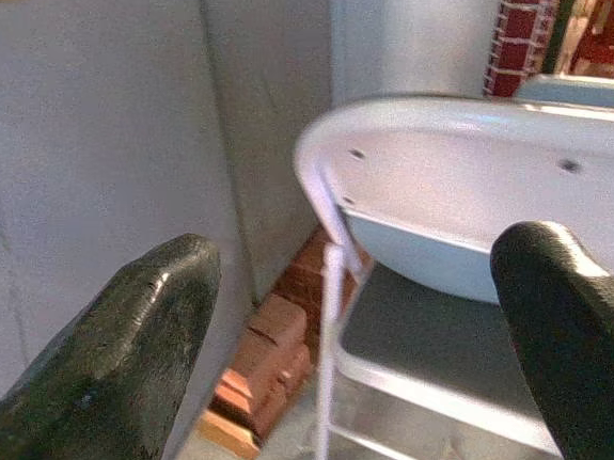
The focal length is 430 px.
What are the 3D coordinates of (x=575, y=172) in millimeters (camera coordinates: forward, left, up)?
(265, -170, 37)

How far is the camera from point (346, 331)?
0.552m

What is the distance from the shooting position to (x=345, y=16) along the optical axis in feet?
2.762

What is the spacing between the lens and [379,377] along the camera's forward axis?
0.513 meters

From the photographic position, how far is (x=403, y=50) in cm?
82.2

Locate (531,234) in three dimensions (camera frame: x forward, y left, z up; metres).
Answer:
(0.088, -0.047, -0.001)

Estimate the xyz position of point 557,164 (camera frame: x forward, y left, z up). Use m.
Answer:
(0.264, -0.158, 0.041)

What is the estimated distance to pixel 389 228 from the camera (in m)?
0.452

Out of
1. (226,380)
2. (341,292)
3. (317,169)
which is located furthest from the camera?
(226,380)

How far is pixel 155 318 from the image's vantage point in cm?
7.0

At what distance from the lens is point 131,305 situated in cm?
6.9

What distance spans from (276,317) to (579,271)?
31.81 inches

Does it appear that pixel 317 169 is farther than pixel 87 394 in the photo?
Yes

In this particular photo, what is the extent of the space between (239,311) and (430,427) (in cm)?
45.5

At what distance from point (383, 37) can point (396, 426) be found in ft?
2.544

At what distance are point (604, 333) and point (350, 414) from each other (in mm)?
911

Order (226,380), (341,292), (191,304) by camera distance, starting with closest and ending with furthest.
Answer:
(191,304) < (341,292) < (226,380)

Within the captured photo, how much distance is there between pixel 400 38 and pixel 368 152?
0.587 meters

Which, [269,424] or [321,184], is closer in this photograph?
[321,184]

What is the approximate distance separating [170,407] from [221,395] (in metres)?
0.834

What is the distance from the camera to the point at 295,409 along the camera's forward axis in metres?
0.909

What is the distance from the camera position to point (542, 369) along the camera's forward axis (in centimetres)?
7.8

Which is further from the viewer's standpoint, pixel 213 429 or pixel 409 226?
pixel 213 429
